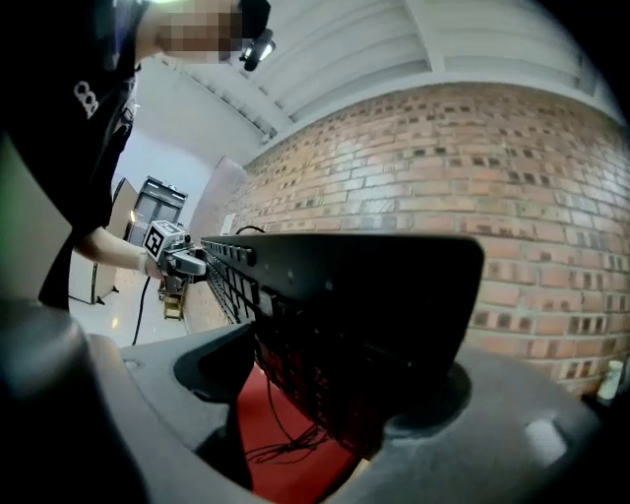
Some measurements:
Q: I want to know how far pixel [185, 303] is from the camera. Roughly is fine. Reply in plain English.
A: About 6ft.
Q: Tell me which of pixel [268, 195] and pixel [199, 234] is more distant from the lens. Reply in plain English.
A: Pixel [199, 234] is further.
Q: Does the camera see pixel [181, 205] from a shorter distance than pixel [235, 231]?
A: No
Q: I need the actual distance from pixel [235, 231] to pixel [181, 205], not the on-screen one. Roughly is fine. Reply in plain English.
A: Roughly 14ft.
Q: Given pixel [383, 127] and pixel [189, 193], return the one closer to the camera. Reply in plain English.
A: Pixel [383, 127], it seems.
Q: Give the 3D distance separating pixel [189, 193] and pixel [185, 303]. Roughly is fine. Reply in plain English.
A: The distance is about 11ft.
